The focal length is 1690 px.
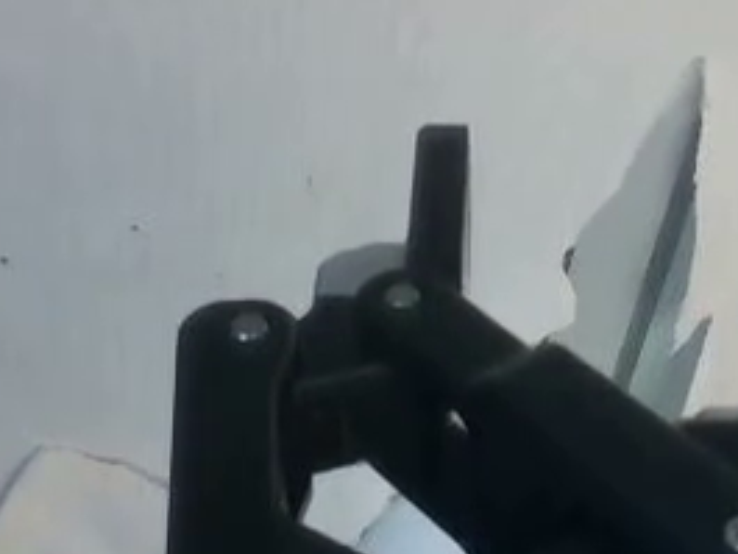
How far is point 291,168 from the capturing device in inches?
26.28

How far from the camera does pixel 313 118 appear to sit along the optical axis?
65.2 centimetres

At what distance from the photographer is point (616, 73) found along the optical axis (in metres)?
0.626

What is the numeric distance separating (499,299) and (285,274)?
0.088m

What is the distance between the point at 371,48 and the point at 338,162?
53mm

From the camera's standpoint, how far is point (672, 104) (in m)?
0.632

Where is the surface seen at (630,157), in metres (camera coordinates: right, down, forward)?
(0.100, -0.046, 0.648)

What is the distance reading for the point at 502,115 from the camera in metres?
0.642

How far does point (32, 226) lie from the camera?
0.698 metres

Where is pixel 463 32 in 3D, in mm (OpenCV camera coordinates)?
(35, -89, 622)

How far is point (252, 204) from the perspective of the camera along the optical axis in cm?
68.0

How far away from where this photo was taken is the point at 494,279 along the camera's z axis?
69.1 cm

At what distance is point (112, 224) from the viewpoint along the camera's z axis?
694 millimetres

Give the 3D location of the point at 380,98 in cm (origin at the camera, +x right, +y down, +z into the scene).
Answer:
(0.4, -6.7, 64.3)
